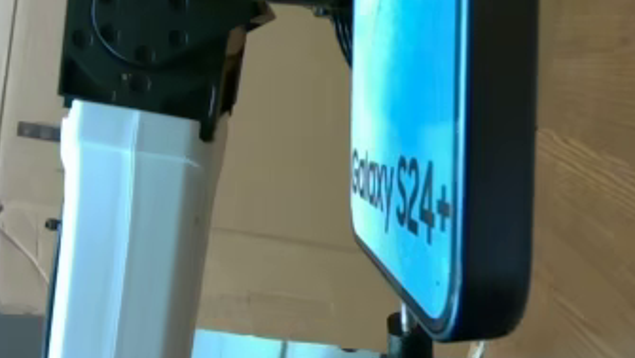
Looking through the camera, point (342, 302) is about 91.1 centimetres away.
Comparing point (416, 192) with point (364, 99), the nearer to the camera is point (416, 192).
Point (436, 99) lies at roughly 6.0 centimetres from the camera.
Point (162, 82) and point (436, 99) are 20.6 centimetres apart.
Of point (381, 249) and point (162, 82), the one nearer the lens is point (381, 249).
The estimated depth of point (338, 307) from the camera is 91.2 centimetres.
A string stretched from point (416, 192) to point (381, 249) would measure 2.2 centimetres.
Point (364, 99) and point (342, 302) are 82.8 centimetres apart.
